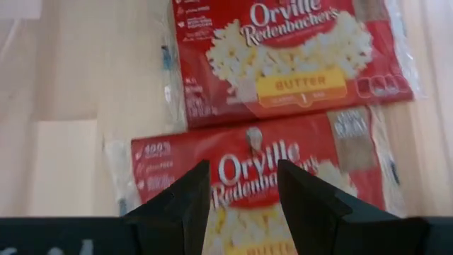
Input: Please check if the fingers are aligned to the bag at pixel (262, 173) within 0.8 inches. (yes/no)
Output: No
